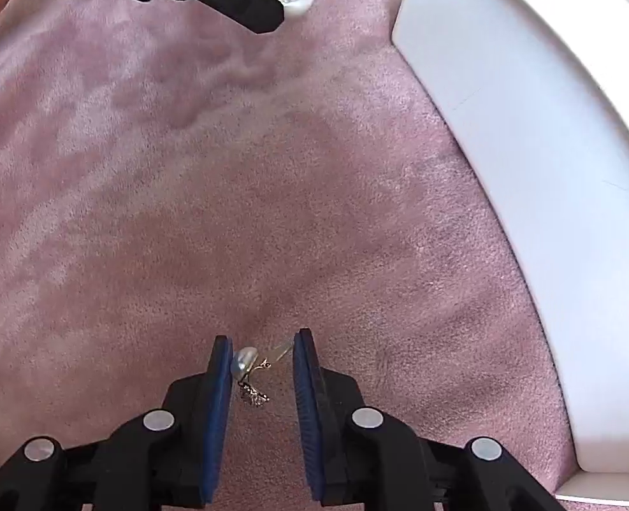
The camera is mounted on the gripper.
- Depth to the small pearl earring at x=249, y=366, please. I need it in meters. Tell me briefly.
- From the viewpoint of this photo, the small pearl earring at x=249, y=366 is 0.141 m away.
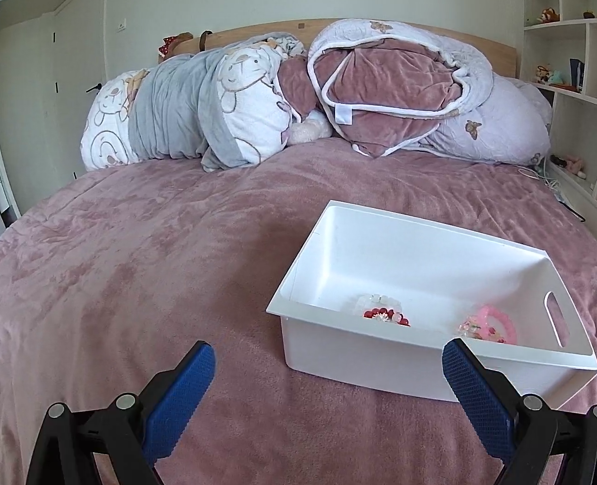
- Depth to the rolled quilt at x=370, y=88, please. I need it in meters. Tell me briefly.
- From the viewpoint of this photo, the rolled quilt at x=370, y=88 is 0.695 m away.
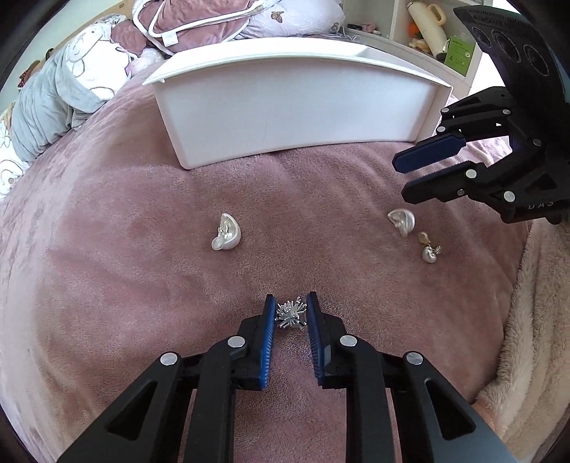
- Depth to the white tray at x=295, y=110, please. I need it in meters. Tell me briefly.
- From the viewpoint of this photo, the white tray at x=295, y=110 is 0.160 m away.
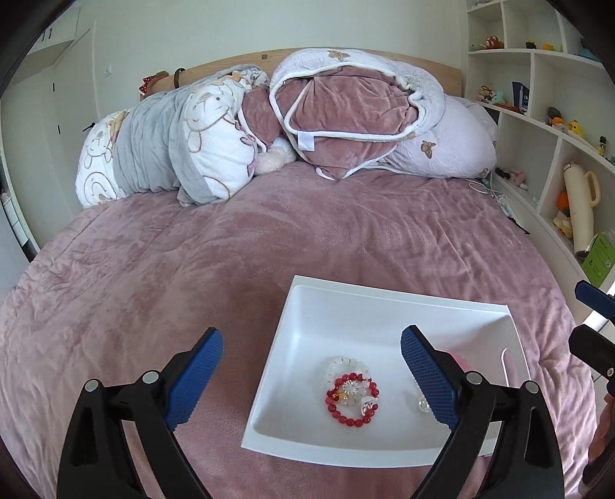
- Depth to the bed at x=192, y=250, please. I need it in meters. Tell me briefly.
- From the viewpoint of this photo, the bed at x=192, y=250 is 0.412 m away.
